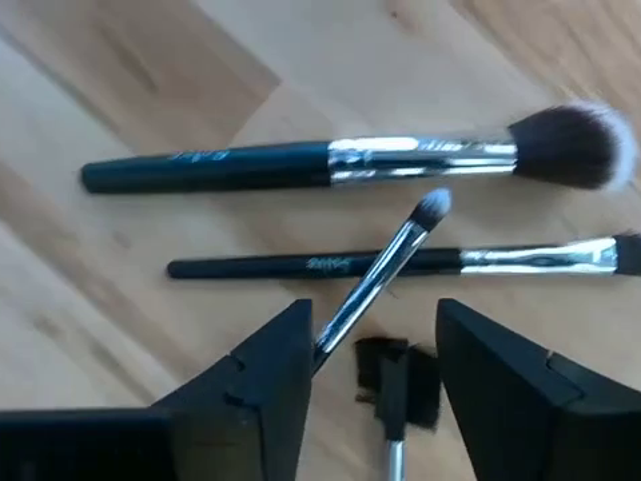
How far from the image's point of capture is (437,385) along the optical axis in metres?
0.122

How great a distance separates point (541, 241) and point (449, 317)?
0.042 m

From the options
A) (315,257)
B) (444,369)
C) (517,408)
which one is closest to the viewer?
(517,408)

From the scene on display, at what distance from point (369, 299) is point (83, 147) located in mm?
94

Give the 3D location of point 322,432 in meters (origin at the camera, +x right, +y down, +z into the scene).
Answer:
(0.001, 0.058, 0.130)

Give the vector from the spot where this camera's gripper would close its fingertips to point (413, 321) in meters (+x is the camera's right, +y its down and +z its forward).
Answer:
(0.011, 0.004, 0.015)

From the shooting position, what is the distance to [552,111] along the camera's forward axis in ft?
0.353

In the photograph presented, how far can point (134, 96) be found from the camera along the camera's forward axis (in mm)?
125

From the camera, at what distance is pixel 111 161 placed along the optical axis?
0.402 feet

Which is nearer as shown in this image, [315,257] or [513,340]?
[513,340]

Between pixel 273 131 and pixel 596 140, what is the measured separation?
82mm

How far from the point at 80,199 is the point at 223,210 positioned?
44 mm

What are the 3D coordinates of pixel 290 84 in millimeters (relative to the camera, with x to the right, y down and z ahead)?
(-8, -43, 120)

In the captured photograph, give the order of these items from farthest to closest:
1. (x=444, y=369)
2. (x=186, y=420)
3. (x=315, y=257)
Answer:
(x=315, y=257), (x=444, y=369), (x=186, y=420)

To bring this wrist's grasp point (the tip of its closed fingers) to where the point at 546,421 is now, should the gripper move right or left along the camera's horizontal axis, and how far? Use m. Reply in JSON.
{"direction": "right", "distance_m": 0.016}

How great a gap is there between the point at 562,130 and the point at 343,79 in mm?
58

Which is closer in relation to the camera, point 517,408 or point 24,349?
point 517,408

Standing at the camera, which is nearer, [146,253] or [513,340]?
[513,340]

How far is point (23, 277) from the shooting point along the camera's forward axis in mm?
136

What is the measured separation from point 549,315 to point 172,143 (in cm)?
11.7

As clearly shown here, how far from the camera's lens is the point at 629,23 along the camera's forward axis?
0.353 feet

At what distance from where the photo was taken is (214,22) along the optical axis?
0.120m

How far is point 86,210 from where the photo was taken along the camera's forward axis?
0.430ft

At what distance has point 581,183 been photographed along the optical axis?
102 mm

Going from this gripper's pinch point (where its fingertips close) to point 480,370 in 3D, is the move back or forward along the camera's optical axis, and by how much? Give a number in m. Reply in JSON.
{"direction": "back", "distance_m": 0.029}

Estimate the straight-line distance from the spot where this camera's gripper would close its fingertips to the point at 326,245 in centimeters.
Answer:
2.7

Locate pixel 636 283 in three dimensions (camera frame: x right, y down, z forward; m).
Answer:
(0.087, 0.012, 0.114)
